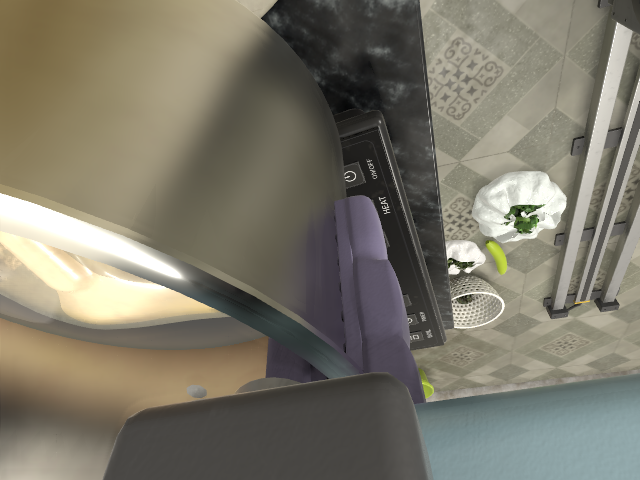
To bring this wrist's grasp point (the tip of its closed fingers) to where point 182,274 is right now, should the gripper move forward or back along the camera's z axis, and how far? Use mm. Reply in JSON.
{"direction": "back", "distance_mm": 70}

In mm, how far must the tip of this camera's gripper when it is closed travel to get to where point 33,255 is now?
112

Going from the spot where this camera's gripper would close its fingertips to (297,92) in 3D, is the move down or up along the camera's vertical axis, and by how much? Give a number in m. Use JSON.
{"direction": "up", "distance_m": 0.044}

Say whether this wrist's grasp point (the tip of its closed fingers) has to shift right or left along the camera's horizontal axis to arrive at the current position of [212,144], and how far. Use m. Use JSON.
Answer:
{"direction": "left", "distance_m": 0.024}

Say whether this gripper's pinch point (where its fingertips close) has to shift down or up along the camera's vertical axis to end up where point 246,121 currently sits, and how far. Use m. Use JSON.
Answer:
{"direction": "up", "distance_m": 0.023}

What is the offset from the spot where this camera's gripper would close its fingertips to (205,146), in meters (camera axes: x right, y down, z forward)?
(-0.025, -0.013, -0.045)

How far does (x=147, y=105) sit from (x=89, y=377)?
0.179m

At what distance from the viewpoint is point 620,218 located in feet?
4.444

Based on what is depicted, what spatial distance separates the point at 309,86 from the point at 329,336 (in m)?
0.102

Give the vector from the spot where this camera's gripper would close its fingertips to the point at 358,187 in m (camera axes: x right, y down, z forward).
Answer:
(0.023, -0.030, 0.138)

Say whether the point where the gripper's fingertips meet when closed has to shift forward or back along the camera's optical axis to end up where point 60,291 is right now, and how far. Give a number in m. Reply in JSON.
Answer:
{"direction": "forward", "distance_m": 0.048}

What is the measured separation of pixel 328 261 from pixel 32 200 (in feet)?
0.199

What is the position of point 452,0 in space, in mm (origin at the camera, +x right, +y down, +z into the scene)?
(308, -556, 881)

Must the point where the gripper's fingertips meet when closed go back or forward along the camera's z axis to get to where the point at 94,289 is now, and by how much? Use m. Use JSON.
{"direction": "forward", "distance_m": 0.045}

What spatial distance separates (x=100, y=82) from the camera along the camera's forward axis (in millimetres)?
69

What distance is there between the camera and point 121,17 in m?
0.090

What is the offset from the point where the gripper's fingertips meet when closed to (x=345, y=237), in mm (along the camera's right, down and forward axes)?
(4, 5, -18)

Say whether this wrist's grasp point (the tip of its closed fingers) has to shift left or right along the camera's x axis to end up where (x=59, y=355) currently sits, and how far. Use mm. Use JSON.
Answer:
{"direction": "left", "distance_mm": 136}

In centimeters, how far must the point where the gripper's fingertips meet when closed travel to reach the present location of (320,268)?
3.6

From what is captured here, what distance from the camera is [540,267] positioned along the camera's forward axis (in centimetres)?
154.8
